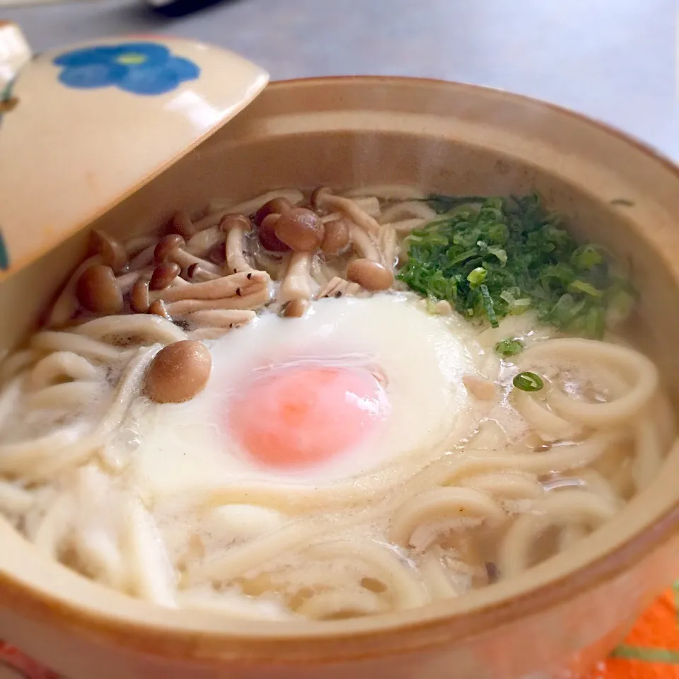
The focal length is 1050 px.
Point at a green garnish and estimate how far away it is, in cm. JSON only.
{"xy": [512, 265], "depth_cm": 28.0}
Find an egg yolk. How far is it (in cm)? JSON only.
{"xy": [305, 414], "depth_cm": 24.8}
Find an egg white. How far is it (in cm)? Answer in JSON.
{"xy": [315, 339], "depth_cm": 27.0}
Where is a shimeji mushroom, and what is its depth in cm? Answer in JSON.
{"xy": [219, 286], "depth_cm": 28.0}
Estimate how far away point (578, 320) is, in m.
0.265
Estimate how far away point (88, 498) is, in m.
0.234
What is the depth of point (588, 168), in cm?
27.2
